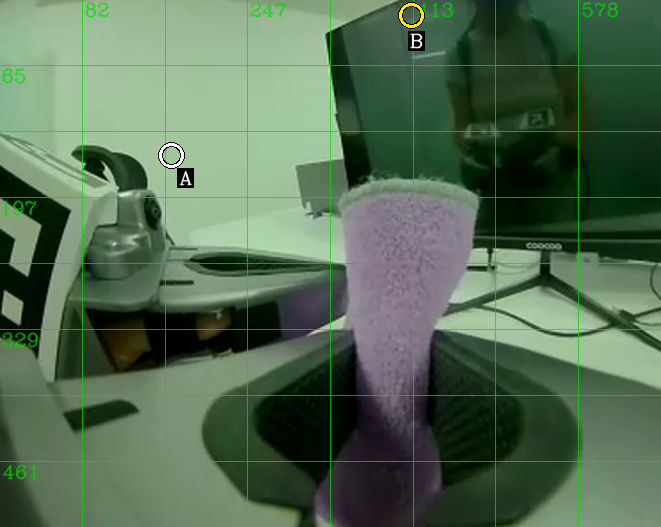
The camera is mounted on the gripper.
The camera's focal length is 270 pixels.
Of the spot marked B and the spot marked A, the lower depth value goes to the spot marked B.
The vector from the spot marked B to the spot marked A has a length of 78.7 inches.
